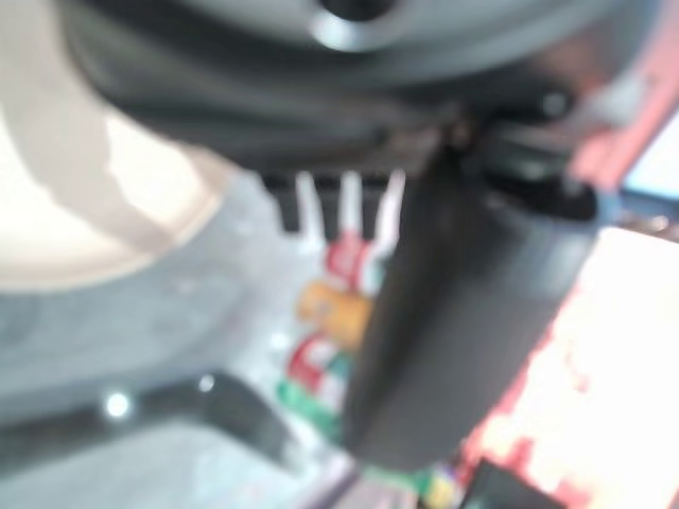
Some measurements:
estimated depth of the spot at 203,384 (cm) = 29
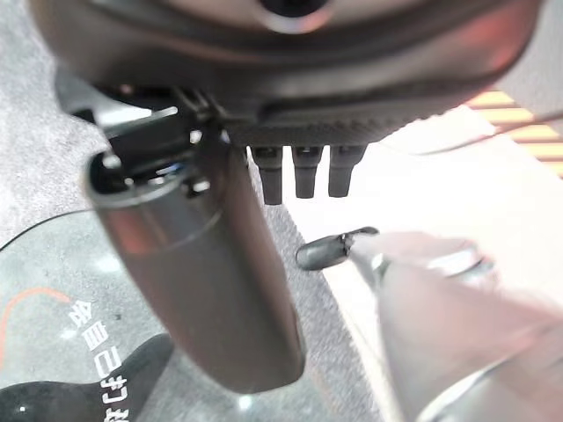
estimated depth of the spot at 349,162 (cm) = 12
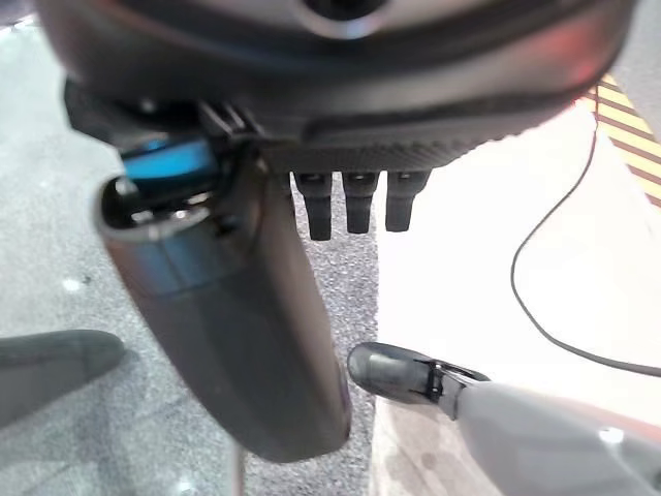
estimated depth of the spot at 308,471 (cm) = 43
